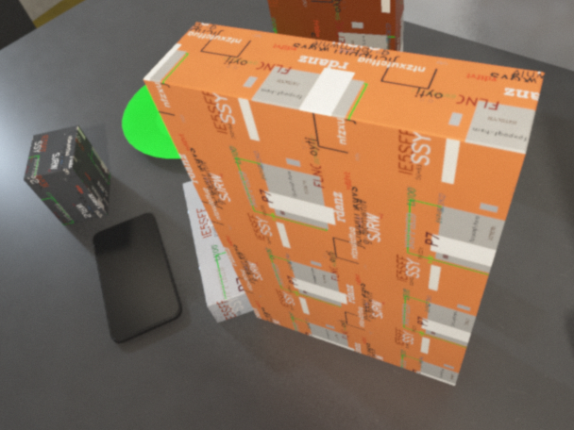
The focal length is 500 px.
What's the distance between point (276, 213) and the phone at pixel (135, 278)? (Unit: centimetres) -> Roughly 29.1 cm.
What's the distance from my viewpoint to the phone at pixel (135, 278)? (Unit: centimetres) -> Roughly 57.2 cm.
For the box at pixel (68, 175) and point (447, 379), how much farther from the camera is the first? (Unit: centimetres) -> Roughly 14.7 cm.
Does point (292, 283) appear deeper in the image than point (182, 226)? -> No.
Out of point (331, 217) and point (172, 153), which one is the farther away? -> Point (172, 153).
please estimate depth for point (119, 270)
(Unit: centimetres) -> Roughly 58.3 cm.
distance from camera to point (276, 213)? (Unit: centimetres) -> Roughly 34.1 cm.
